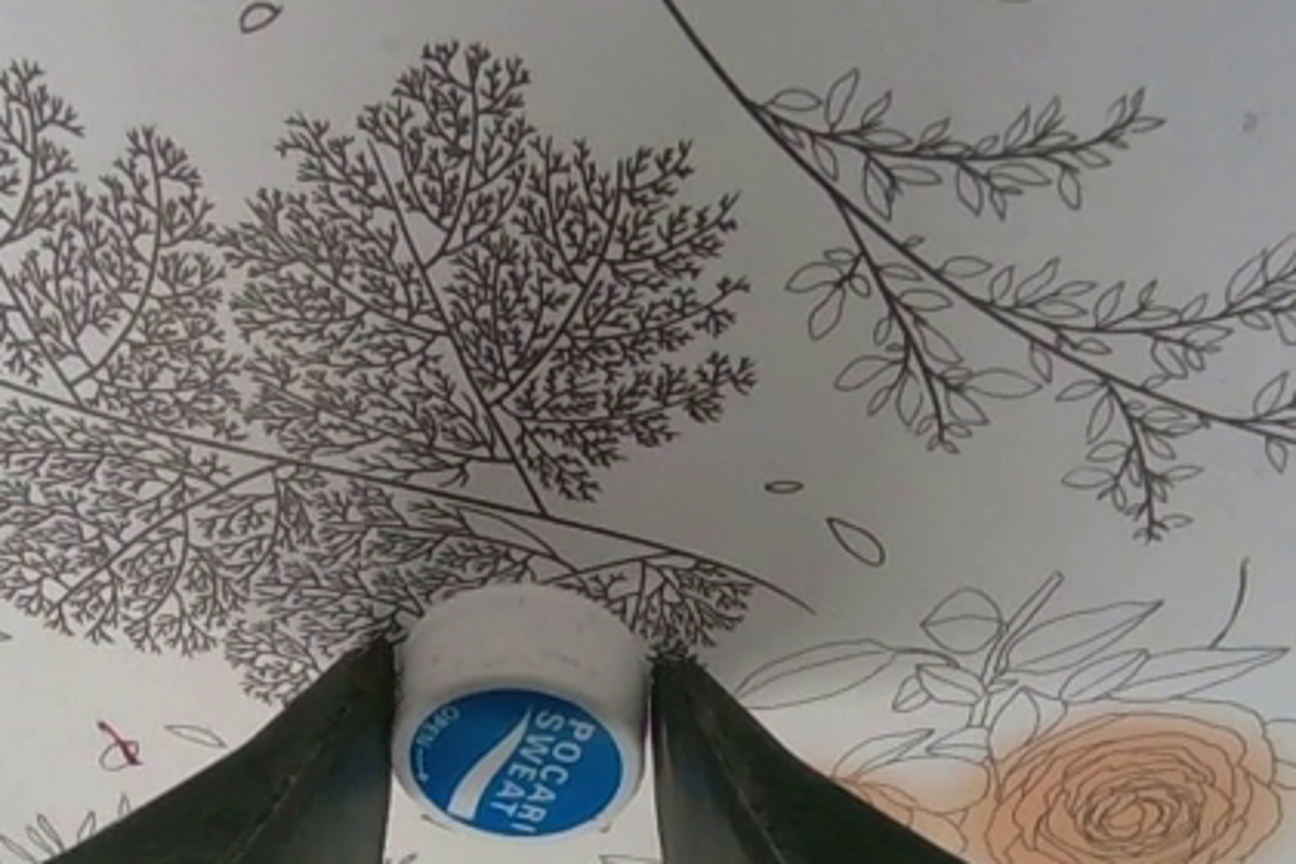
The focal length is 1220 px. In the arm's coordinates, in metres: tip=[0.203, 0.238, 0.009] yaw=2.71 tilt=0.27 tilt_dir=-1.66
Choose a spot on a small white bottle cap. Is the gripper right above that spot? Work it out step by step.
Small white bottle cap: pixel (516, 735)
Spot straight below the gripper: (519, 678)
Error right in the image ≈ 0.001 m
Error up in the image ≈ 0.004 m
Image right, in the arm's axes = (cos(yaw), sin(yaw)) = (cos(2.71), sin(2.71)) = (-0.908, 0.418)
Image up, in the arm's axes = (-sin(yaw), cos(yaw)) = (-0.418, -0.908)
Move = error right × image right + error up × image up = 0.001 × (-0.908, 0.418) + 0.004 × (-0.418, -0.908) = (-0.003, -0.003) m
Goal = tip + move = (0.203, 0.238) + (-0.003, -0.003) = (0.200, 0.235) m
Length of the move = √((-0.003)² + (-0.003)²) = 0.004 m
Lined up (within 0.02 m)? 0.004 < 0.02, so yes
